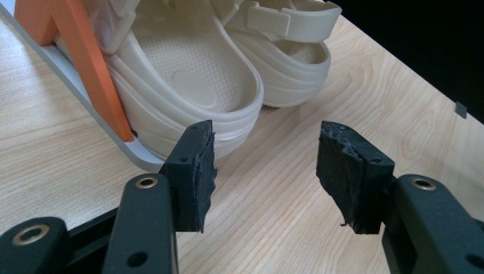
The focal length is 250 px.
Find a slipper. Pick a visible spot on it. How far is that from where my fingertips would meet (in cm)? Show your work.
Where the fingertips would meet: at (263, 153), depth ~ 11.4 cm
Slipper: at (185, 77), depth ~ 18.2 cm
Ahead = object depth - fingertip depth = 18.2 - 11.4 = 6.8 cm
Right of the fingertips ~ -5.1 cm
Down from the fingertips ~ -5.2 cm
Distance = sqrt(ahead**2 + right**2 + down**2) = sqrt(6.8**2 + (-5.1)**2 + (-5.2)**2) = 10.0 cm
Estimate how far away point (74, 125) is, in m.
0.176
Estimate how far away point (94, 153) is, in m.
0.169
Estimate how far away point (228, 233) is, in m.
0.170
